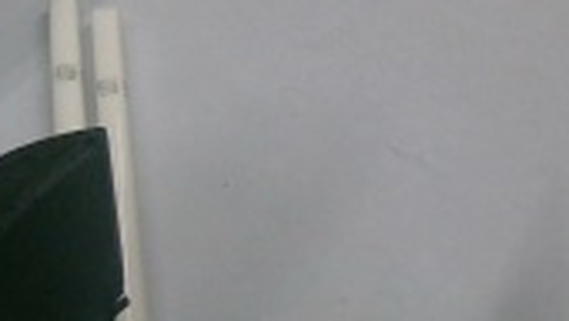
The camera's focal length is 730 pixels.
Camera-wise, the point at [440, 145] or the point at [456, 292], which is closer? Answer: the point at [456, 292]
Please determine how far apart the point at [440, 145] and the point at [497, 35] are. [centimeters] Answer: 4.8 centimeters
The point at [165, 229] and the point at [386, 41]: how much farther off is the second one (centimeters)? Answer: 3.8 centimeters
Tell me the distance from the camera to the point at [82, 85]. [centimeters] Answer: 19.1 centimeters
Find the depth of the point at [95, 112]. [centimeters] Answer: 19.0 centimeters
Compute the depth of the point at [497, 35] in camera coordinates. [centimeters] Answer: 20.9 centimeters
